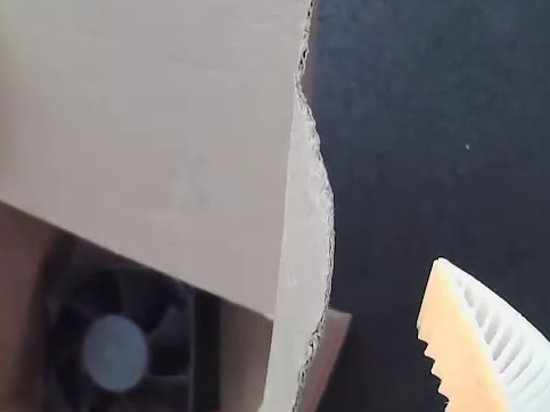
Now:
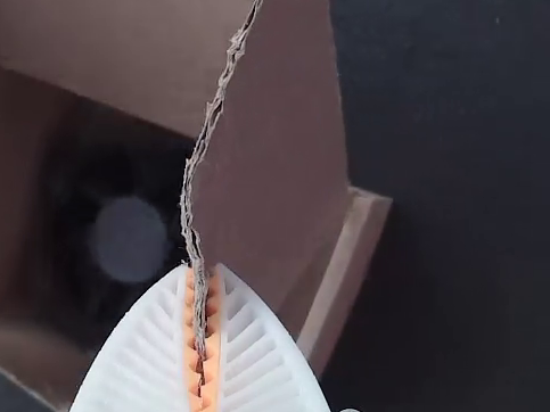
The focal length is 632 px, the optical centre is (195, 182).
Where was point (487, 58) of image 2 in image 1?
[452, 187]
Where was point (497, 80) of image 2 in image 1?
[460, 208]
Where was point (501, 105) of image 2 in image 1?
[462, 232]
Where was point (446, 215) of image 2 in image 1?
[403, 335]
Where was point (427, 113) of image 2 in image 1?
[391, 240]
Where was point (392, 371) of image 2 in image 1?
out of view
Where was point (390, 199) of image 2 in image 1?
[349, 315]
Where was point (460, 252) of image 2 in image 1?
[414, 367]
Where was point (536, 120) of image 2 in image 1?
[496, 245]
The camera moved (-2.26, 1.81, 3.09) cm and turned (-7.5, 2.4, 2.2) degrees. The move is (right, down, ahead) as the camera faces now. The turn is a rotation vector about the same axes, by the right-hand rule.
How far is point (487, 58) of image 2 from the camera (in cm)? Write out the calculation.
In image 1: (452, 187)
Lens distortion: too large to triangulate
Depth ~ 25.9 cm
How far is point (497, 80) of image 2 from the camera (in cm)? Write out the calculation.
In image 1: (460, 208)
Lens distortion: too large to triangulate
Depth ~ 25.7 cm
